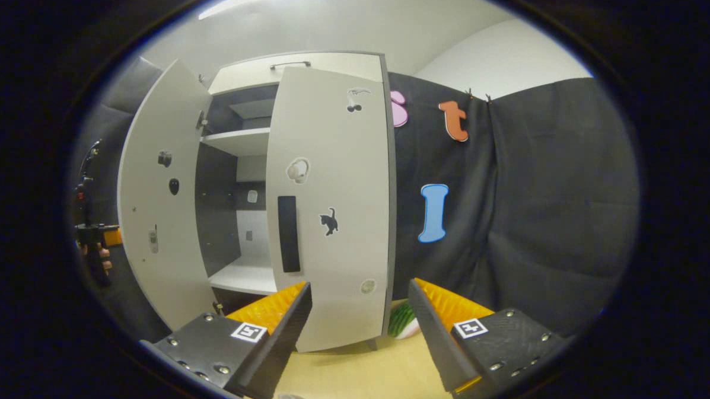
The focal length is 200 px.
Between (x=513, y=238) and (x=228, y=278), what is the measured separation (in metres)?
1.261

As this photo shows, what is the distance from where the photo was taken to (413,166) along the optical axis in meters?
0.799

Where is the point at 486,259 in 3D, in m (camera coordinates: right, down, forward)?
(0.792, 0.402, 0.888)

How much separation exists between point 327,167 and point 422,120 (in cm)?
66.6

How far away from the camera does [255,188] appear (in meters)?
0.611

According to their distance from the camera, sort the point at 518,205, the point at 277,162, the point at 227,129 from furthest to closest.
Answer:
the point at 518,205 > the point at 227,129 > the point at 277,162

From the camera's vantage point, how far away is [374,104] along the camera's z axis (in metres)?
0.400

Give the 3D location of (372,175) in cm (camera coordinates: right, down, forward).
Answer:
(3.8, -5.8, 40.4)

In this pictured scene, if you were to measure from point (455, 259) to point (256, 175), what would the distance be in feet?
3.423

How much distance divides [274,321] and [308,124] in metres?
0.381

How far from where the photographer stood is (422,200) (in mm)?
817

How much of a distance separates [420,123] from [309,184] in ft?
2.262

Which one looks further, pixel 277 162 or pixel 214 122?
pixel 214 122

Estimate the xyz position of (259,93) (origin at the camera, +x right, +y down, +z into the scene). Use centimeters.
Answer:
(-28.0, -35.3, 42.4)

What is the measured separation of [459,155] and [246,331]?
1035mm

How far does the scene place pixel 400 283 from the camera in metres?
0.832

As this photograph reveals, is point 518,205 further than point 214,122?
Yes

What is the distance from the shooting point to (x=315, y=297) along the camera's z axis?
376 mm

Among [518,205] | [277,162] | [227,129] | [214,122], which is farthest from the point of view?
[518,205]

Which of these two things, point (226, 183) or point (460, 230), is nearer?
point (226, 183)

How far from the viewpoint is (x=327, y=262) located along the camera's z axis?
0.386 m

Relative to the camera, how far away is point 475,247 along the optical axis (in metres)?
0.891

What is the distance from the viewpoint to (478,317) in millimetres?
71
